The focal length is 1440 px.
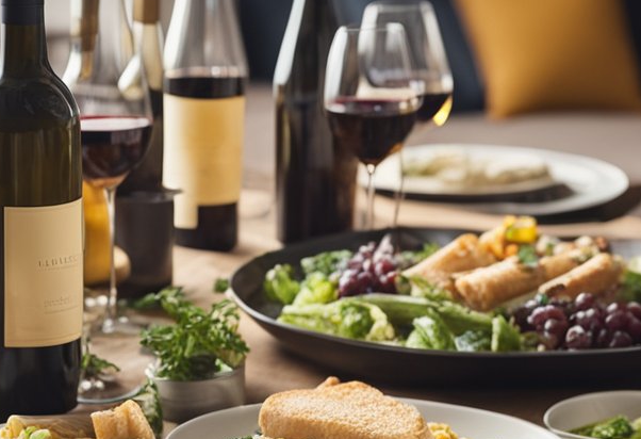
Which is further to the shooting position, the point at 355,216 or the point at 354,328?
the point at 355,216

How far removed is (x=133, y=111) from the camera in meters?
1.56

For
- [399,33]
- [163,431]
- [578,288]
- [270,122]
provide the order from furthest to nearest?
[270,122]
[399,33]
[578,288]
[163,431]

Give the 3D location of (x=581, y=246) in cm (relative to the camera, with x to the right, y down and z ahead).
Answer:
(32, 3, 177)

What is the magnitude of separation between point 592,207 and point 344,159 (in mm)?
400

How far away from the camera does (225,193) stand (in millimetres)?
2002

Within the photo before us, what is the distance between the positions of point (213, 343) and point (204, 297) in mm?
413

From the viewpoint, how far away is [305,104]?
2086mm

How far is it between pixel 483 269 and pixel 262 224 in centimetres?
60

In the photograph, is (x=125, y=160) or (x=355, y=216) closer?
(x=125, y=160)

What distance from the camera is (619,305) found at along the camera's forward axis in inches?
60.0

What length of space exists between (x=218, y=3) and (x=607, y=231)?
2.22ft

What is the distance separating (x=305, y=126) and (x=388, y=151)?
0.80ft

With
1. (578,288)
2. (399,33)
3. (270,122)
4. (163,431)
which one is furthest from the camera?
(270,122)

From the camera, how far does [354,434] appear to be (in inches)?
44.3

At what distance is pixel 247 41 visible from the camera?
483 cm

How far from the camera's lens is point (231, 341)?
4.56 feet

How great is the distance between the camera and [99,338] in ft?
5.33

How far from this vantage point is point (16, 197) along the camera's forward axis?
1267 mm

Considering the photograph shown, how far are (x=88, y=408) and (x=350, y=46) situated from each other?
642 millimetres

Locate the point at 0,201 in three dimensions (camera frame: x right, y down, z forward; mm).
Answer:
(-282, -15, 1265)

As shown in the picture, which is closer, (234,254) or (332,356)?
(332,356)

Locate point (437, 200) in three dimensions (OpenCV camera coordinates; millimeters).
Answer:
(188, -30, 2328)
